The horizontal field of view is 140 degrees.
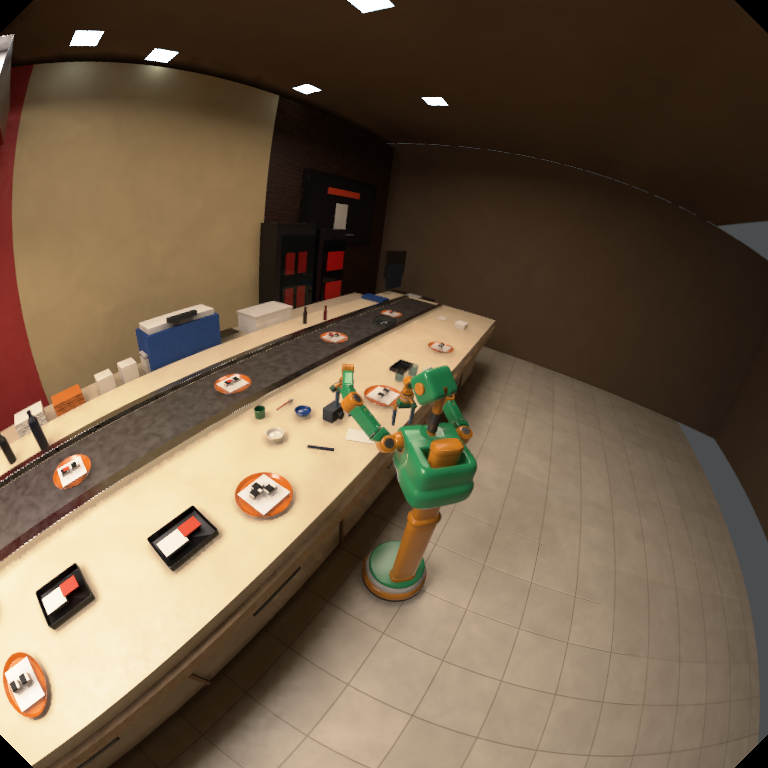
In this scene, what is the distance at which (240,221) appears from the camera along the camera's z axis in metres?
2.944

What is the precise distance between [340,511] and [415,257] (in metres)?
5.612

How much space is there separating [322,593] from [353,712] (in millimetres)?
803

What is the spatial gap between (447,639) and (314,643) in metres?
0.792

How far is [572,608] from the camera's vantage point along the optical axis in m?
1.559

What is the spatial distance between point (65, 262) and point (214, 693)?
317.0 centimetres

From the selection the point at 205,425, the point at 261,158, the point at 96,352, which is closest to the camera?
the point at 205,425

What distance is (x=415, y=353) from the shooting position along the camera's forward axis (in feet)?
9.240

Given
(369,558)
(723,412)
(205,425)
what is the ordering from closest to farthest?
(205,425) → (369,558) → (723,412)

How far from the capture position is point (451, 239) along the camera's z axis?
5430mm

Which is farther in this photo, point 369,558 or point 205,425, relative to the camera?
point 369,558

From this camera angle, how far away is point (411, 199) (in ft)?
17.888

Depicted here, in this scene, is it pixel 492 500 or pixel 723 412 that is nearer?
pixel 492 500

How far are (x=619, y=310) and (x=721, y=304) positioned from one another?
227.7 centimetres

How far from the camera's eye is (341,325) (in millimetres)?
3209

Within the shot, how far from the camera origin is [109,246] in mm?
1772

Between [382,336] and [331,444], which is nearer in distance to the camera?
[331,444]

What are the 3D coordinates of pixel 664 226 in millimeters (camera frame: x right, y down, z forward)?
(4795, -2692, 3328)

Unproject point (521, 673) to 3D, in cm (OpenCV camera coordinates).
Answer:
(83.2, 175.1, 118.4)

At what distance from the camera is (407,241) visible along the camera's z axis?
5861mm

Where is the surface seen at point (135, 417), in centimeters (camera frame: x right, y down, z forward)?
(-150.3, 20.3, 147.3)

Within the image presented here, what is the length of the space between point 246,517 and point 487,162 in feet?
20.228

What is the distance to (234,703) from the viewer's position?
34.87 inches
